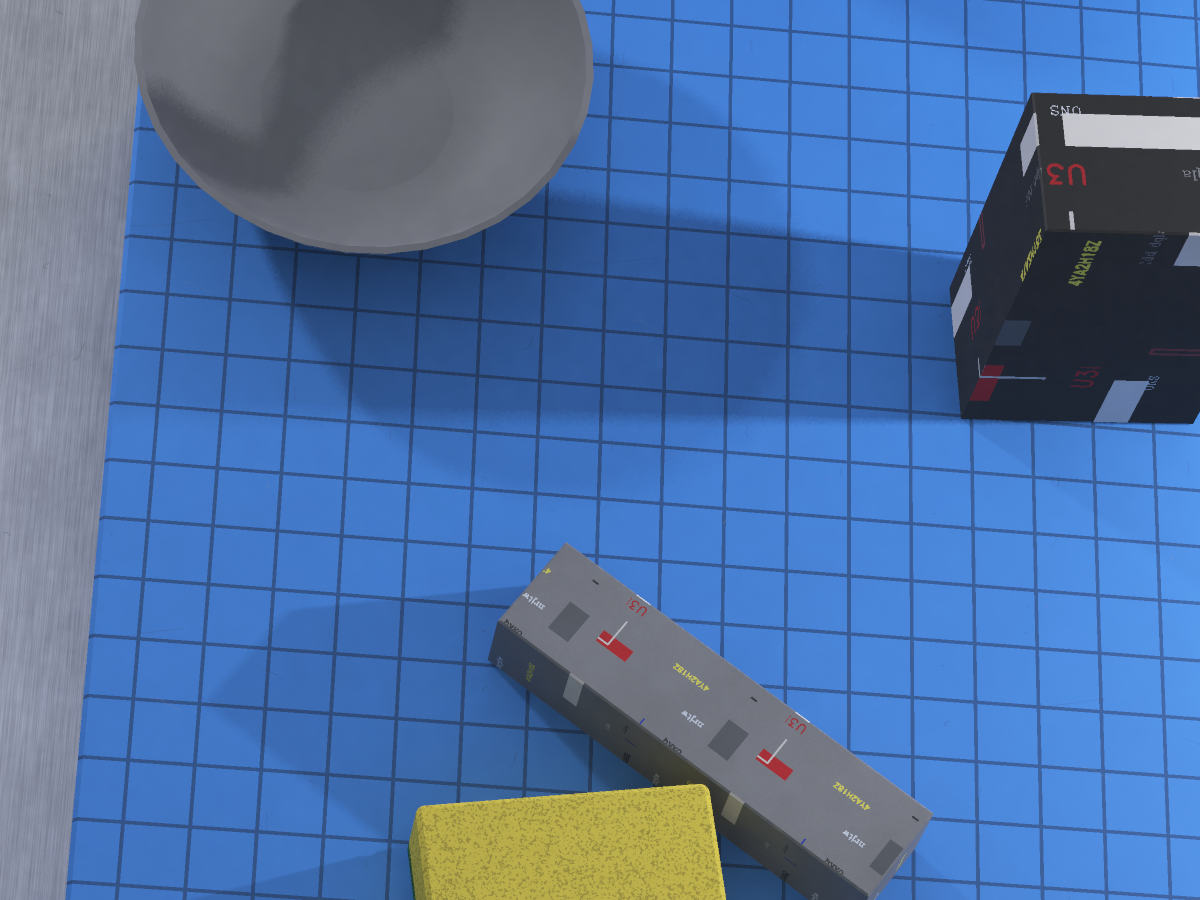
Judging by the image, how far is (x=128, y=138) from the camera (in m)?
2.624

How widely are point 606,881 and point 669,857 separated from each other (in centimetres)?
2.6

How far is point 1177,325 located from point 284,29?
1.273 ft

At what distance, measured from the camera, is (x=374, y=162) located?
1.704m

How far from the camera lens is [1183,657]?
5.431 feet

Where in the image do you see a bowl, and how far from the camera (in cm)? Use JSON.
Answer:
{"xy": [367, 110], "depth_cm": 171.5}

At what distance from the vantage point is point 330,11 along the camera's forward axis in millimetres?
1733

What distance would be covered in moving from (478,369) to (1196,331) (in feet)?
0.930

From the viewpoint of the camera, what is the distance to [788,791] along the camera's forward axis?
5.141 feet

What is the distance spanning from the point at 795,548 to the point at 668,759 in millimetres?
122

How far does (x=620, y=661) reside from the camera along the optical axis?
1.582m

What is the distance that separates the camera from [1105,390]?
1.672 m

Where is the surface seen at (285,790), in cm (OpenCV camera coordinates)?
(-11.9, 12.8, 158.3)

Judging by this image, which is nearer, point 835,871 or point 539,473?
point 835,871

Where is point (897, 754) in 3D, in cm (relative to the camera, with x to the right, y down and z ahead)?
(11.5, 11.8, 162.1)

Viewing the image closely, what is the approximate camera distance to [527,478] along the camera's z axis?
1.654m

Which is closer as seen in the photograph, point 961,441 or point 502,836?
point 502,836
